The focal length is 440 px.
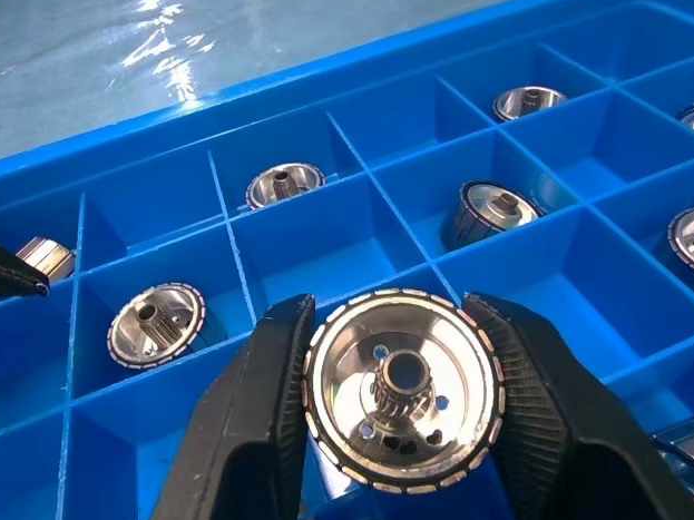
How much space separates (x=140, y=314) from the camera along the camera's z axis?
0.147 meters

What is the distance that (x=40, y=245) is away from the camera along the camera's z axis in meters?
0.166

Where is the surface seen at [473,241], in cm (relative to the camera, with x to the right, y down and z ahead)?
(4.7, -0.7, 16.4)

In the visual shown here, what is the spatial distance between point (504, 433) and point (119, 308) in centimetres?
14.0

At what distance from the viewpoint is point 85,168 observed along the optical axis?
16.8 centimetres

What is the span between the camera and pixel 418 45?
0.188 metres

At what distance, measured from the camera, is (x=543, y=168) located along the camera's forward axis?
0.161m

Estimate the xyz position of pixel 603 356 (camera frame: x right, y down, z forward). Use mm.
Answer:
(87, 33, 150)

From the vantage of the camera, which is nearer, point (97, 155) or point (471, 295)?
point (471, 295)

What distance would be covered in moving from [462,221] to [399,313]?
8.7 cm

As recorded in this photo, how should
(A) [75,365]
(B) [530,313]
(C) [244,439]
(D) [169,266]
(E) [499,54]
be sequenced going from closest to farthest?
(C) [244,439], (B) [530,313], (A) [75,365], (D) [169,266], (E) [499,54]

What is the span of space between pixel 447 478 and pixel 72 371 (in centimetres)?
11.1

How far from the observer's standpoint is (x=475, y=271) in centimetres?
14.9

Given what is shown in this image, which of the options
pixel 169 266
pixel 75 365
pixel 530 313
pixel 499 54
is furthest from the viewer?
pixel 499 54

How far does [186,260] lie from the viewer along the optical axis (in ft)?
0.525

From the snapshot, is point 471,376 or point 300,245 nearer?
point 471,376

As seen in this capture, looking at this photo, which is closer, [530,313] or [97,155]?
[530,313]

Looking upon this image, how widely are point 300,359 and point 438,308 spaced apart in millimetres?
28

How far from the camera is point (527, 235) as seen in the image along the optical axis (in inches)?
5.84

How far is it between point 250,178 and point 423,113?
87 millimetres

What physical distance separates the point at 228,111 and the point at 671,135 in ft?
0.565

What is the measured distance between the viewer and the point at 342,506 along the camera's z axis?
10.3 cm

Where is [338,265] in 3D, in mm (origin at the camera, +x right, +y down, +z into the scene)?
(-4, 2, 184)
